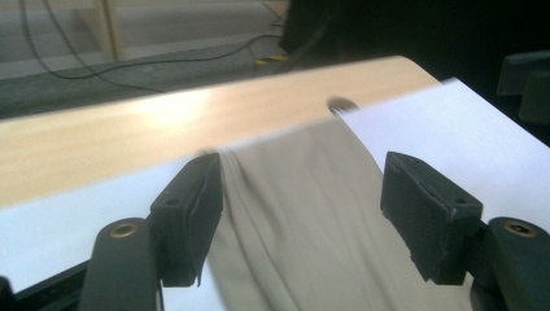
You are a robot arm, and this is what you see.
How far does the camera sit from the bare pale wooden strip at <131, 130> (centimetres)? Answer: Roughly 26.2 centimetres.
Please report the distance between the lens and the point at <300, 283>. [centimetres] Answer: Its depth is about 18.4 centimetres.
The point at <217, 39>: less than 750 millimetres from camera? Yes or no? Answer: No
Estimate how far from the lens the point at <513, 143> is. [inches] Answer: Estimated at 15.2 inches.
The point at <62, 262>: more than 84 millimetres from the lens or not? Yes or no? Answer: Yes
